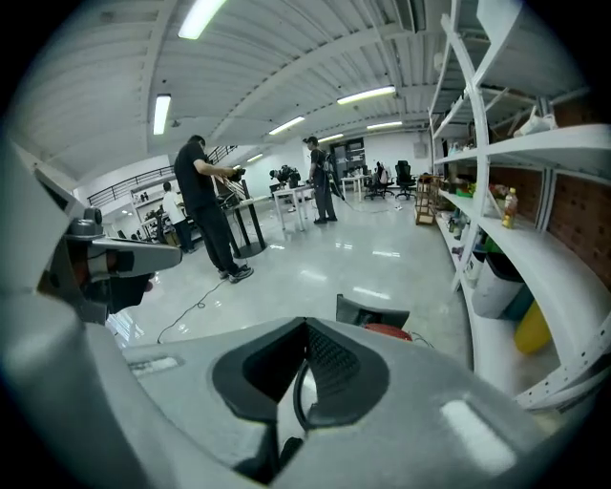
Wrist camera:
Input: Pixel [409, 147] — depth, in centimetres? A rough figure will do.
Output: 427
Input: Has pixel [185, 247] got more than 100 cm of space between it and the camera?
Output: yes
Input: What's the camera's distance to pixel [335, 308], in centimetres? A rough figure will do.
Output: 96
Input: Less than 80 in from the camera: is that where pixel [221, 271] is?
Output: yes
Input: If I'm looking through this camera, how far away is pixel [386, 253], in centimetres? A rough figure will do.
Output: 145
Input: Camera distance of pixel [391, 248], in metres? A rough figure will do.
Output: 1.52
